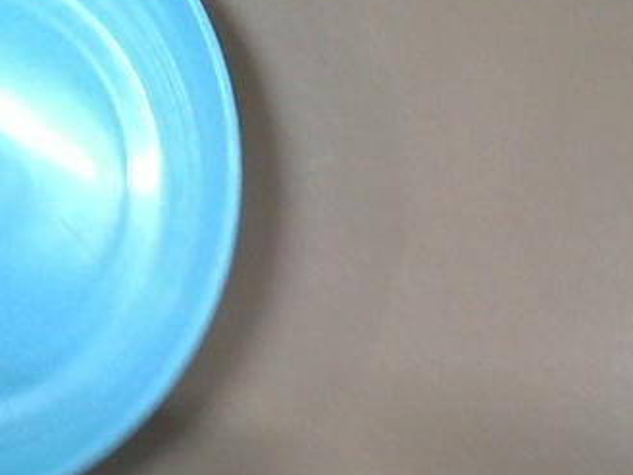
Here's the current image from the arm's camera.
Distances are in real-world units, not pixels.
1. What distance separates pixel (541, 406) from pixel (328, 339)? Reply in plain English.
I'd say 6.9 centimeters.
2. How far away does pixel (54, 89) sit from the point where this was shot? Reply in plain English.
24.3 centimeters.
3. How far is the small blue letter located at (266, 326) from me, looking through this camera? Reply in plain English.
I can't see the small blue letter here.
